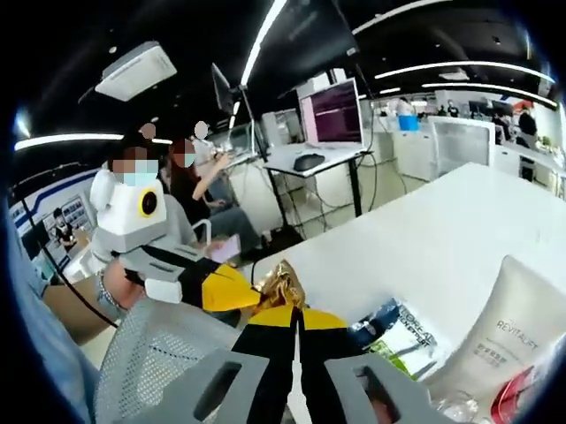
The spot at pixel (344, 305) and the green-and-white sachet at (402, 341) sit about 10.3 cm from each other.
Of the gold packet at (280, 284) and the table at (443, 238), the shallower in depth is the gold packet.
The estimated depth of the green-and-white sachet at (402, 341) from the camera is 16.2 cm.
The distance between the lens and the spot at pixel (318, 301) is 26.3 cm.
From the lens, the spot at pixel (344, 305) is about 24.4 cm away.
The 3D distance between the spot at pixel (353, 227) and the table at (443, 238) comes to 21.0 cm.
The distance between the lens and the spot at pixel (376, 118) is 268.9 cm.
